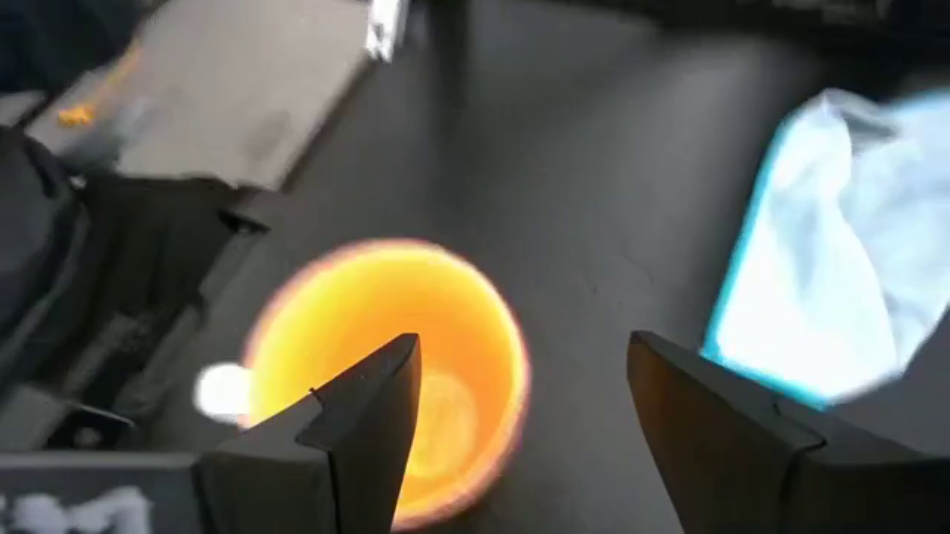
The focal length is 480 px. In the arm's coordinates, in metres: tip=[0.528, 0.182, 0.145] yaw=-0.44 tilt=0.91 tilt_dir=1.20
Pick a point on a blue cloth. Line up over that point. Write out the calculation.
Blue cloth: at (836, 291)
Going straight down, the gripper lands at: (523, 399)
Offset right in the picture ≈ 0.160 m
Offset up in the picture ≈ 0.075 m
Picture right, in the arm's axes = (cos(yaw), sin(yaw)) = (cos(-0.44), sin(-0.44)) = (0.905, -0.426)
Picture up, in the arm's axes = (-sin(yaw), cos(yaw)) = (0.426, 0.905)
Move = offset right × picture right + offset up × picture up = 0.160 × (0.905, -0.426) + 0.075 × (0.426, 0.905) = (0.177, 0.000) m
Goal = tip + move = (0.528, 0.182) + (0.177, 0.000) = (0.705, 0.182) m
Distance to move = √(0.177² + 0.000²) = 0.177 m
Lined up before moving (within 0.02 m)? 0.177 ≥ 0.02, so no
